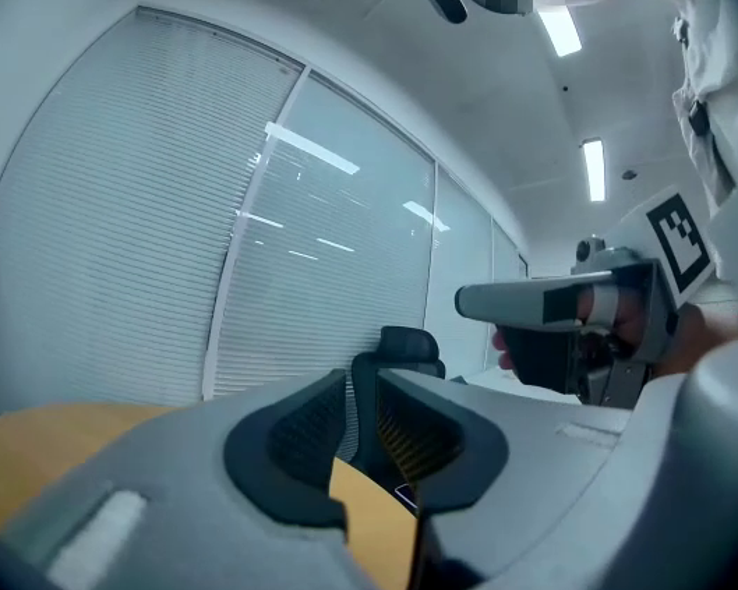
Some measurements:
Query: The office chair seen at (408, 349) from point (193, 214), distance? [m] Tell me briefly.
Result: Roughly 1.11 m.
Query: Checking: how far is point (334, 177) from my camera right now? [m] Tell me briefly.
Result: Estimated at 0.91 m.
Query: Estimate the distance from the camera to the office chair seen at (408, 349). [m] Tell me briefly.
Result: It's 1.08 m away.
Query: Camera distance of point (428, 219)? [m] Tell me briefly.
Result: Approximately 1.37 m.
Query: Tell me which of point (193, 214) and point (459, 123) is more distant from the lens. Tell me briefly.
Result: Point (459, 123) is the farther one.
